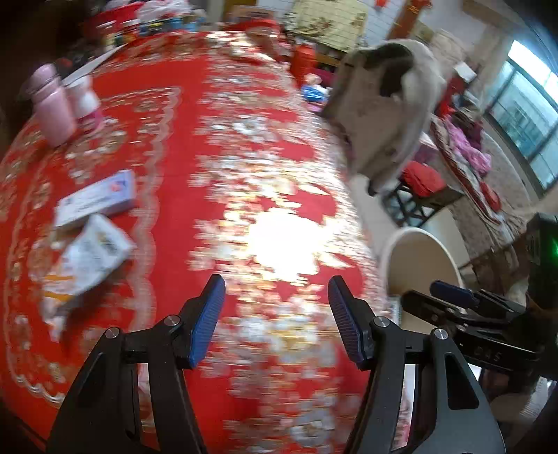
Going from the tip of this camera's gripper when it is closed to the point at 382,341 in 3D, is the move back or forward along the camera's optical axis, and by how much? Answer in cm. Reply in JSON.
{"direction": "back", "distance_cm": 6.6}

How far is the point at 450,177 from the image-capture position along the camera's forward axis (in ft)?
5.382

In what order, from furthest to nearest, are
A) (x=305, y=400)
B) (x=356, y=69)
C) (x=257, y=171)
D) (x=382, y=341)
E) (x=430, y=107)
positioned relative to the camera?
(x=356, y=69) > (x=430, y=107) > (x=257, y=171) > (x=305, y=400) > (x=382, y=341)

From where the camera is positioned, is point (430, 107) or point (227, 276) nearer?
point (227, 276)

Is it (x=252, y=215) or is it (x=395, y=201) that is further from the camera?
(x=395, y=201)

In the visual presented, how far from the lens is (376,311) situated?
0.709 feet

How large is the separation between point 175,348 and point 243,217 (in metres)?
0.183

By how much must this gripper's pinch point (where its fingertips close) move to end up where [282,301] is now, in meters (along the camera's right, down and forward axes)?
(0.006, 0.036, 0.071)

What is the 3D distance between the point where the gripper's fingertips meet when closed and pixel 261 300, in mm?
76

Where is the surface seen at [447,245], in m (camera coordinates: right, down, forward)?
(1.523, 0.149, 1.455)

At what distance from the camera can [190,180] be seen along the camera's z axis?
0.245 metres

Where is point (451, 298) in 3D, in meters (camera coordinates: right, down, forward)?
(0.184, 0.073, 0.160)

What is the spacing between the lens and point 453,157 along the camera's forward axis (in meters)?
1.575

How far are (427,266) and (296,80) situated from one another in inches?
44.58

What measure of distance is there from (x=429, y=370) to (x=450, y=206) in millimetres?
2460

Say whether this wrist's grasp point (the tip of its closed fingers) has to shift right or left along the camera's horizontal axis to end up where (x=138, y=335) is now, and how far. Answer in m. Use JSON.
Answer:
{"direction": "left", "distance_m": 0.055}

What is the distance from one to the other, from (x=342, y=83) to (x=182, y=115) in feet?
2.806

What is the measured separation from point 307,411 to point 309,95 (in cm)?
126.5

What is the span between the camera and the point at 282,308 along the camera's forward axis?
0.198 meters

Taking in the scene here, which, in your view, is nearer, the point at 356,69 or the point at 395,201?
the point at 356,69

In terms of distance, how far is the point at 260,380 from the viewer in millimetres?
159

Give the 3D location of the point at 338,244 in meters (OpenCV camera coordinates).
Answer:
(0.074, 0.020, 0.248)

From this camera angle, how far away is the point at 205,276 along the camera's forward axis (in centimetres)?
19.6

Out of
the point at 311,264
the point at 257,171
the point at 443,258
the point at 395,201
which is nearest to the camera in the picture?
the point at 311,264

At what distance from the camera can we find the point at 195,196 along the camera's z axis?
236 mm

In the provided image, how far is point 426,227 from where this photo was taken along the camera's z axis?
4.822 feet

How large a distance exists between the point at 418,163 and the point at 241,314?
5.128ft
